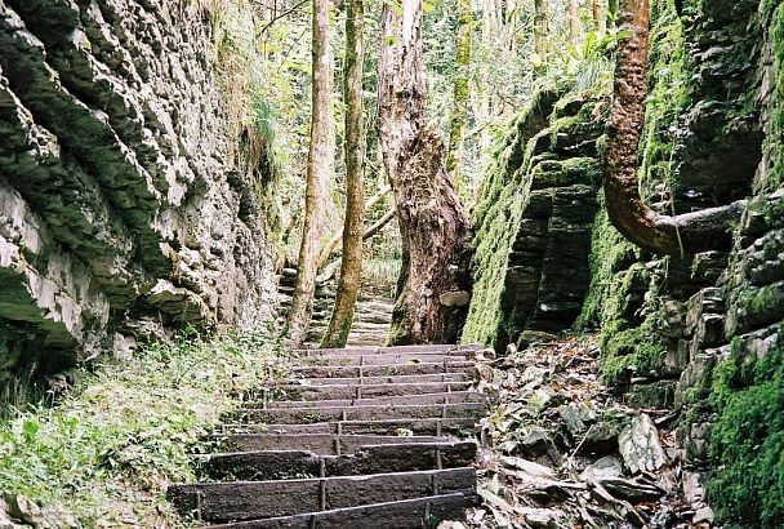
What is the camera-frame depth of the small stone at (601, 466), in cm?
523.8
